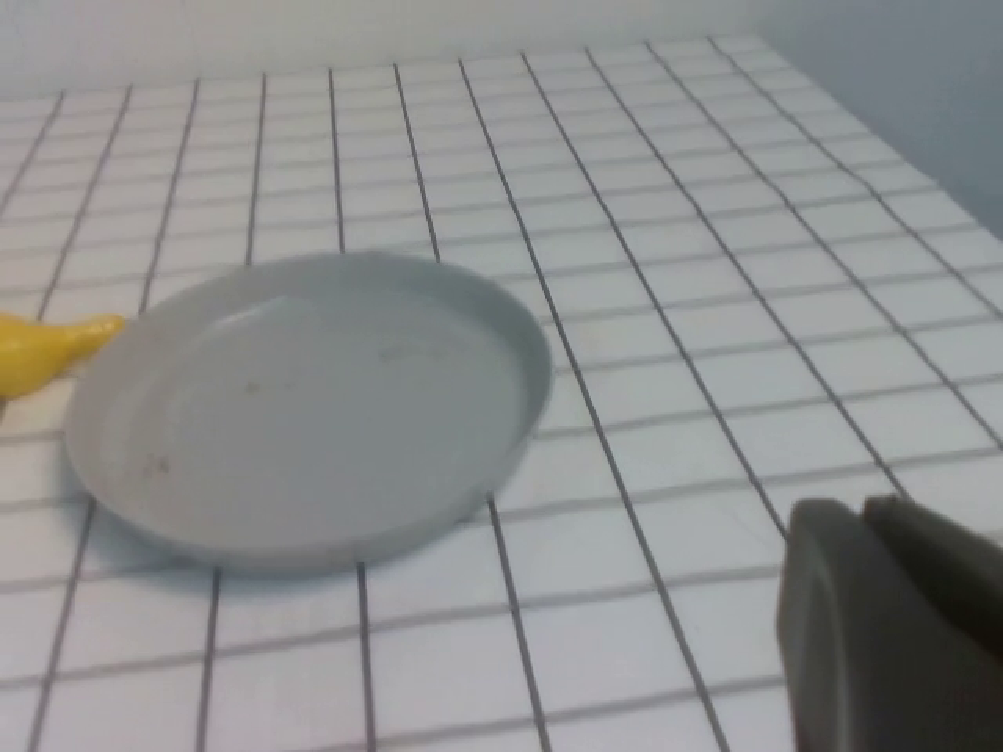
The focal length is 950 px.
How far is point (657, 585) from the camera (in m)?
0.331
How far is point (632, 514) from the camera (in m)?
0.359
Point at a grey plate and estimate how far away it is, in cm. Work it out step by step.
Pixel: (307, 414)
Endpoints: (67, 449), (550, 380)
Size in pixels = sqrt((550 - 67)^2 + (449 - 380)^2) = 488 px
Real size ≈ 19.1 cm
Distance from the camera = focal length * real size / size in pixels = 950 * 19.1 / 488 = 37.2 cm
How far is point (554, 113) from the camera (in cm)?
70.6
